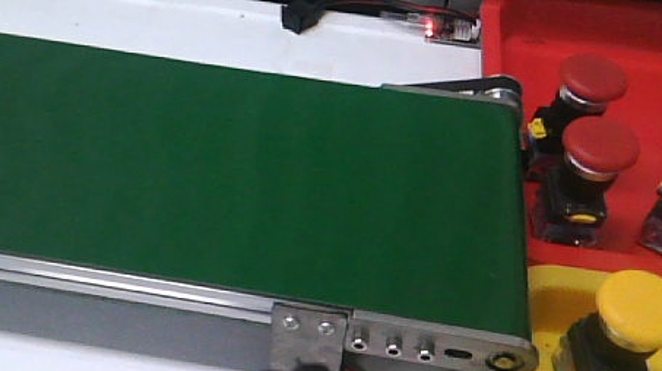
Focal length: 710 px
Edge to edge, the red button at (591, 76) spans 0.037 m.
